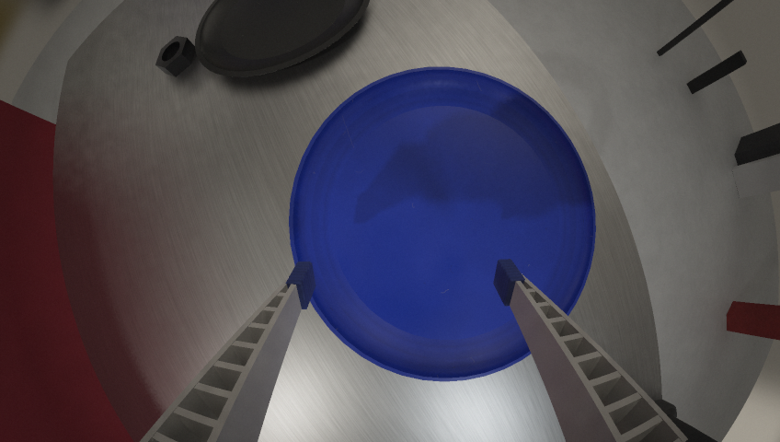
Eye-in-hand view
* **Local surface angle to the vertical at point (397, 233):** 90°
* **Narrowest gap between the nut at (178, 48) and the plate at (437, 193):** 0.155 m
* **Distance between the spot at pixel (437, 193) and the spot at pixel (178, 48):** 0.256 m
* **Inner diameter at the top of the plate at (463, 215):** 0.180 m
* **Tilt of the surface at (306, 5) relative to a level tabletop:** 0°
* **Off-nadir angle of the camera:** 5°
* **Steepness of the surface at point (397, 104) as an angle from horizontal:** 28°
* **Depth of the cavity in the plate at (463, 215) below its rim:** 0.015 m
